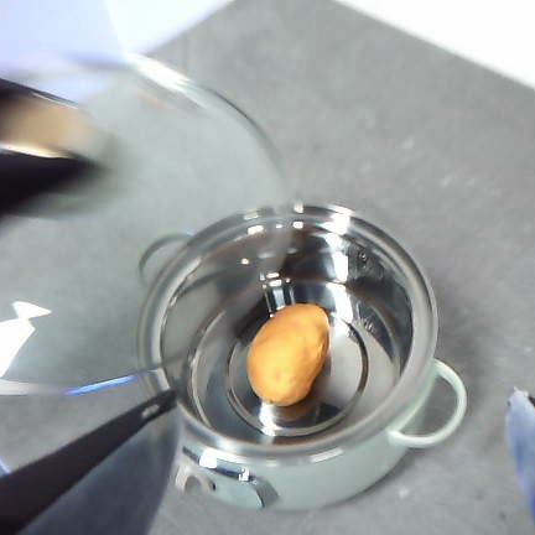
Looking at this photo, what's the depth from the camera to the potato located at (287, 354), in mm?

Its depth is about 460 mm.

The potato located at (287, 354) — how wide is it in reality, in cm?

6.3 cm or so.

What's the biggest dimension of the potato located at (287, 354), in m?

close to 0.093 m

